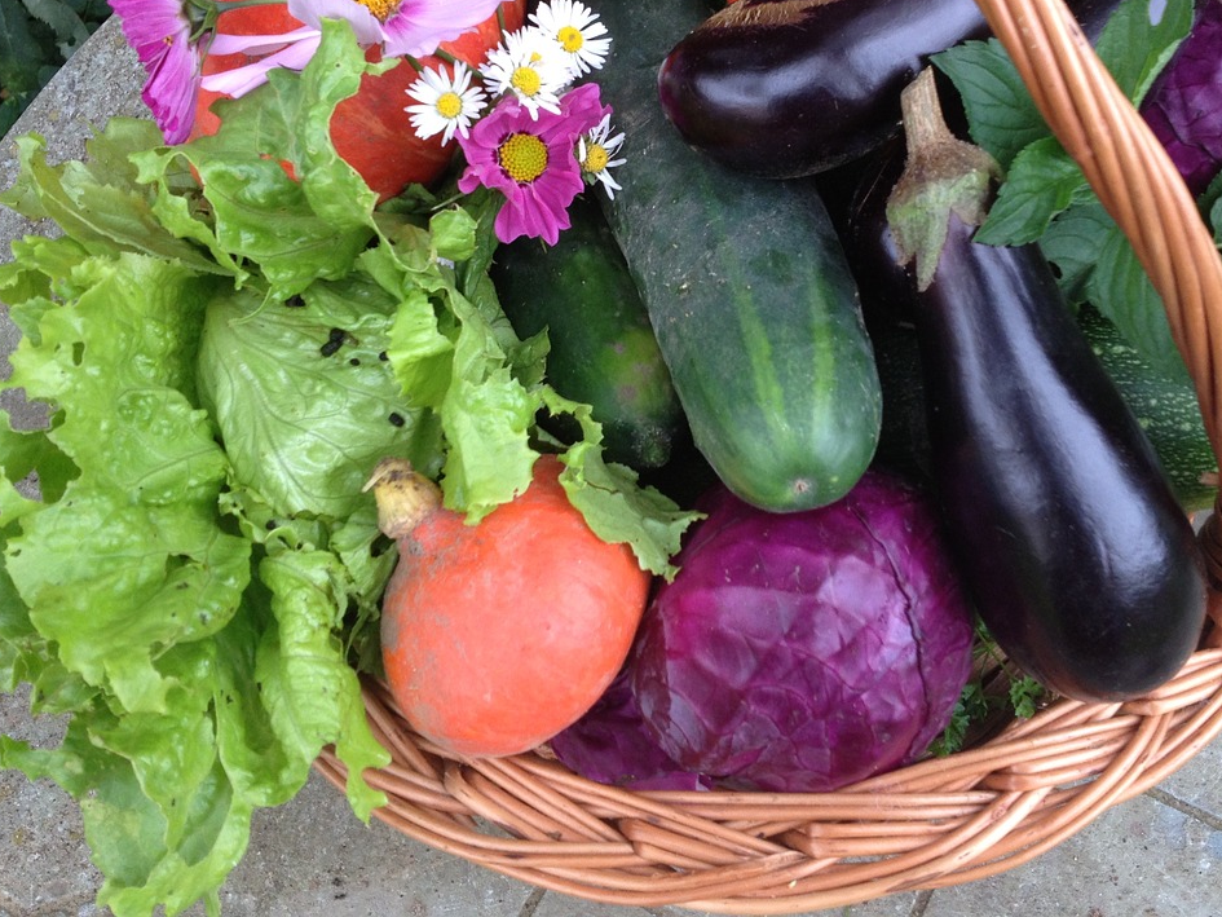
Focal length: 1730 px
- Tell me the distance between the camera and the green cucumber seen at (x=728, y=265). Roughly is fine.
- 60 centimetres
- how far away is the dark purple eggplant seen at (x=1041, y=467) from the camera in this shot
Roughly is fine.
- 56 centimetres
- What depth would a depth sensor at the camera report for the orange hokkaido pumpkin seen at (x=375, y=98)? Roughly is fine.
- 63 centimetres
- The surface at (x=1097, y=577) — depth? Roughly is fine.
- 55 centimetres
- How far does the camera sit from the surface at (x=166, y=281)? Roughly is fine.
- 59 centimetres
